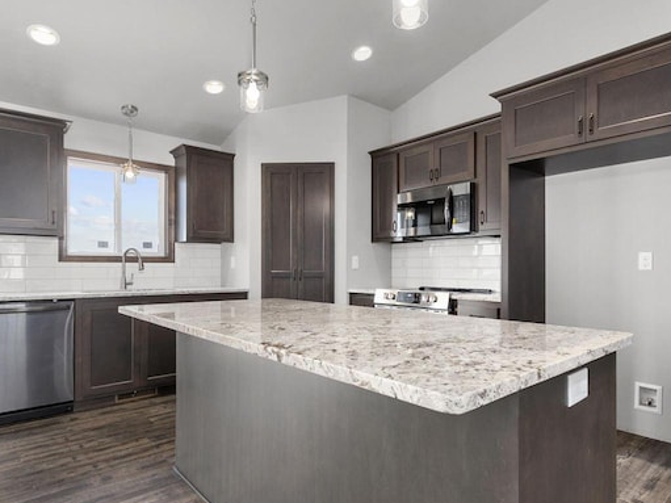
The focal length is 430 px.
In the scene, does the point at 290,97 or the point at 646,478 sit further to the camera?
the point at 290,97

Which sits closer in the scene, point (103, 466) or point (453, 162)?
point (103, 466)

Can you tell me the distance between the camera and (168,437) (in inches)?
112

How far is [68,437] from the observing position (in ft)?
9.39

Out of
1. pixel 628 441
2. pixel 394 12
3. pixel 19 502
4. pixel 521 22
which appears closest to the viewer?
pixel 394 12

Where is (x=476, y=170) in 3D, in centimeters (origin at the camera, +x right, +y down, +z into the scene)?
(115, -66, 350)

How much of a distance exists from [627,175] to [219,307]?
272 centimetres

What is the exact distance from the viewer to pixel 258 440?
166 centimetres

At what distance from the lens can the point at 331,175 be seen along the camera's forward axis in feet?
14.0

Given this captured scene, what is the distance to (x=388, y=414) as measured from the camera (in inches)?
45.6

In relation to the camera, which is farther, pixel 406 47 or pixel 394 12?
pixel 406 47

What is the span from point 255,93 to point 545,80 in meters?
1.84

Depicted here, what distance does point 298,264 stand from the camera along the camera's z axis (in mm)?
4228

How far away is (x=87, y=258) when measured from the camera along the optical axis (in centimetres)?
401

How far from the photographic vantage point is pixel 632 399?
2.80 metres

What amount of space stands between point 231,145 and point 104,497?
3.51m

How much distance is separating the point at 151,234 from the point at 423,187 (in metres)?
2.77

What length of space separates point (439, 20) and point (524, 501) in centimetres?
344

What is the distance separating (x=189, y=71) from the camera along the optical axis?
3.57 m

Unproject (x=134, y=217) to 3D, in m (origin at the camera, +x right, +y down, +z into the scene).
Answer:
(-2.00, -0.34, 4.37)

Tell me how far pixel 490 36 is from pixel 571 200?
5.24 feet

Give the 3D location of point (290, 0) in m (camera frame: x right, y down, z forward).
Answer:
(-0.30, -1.70, 2.96)

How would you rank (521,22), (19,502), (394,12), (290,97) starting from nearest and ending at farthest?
(394,12) → (19,502) → (521,22) → (290,97)
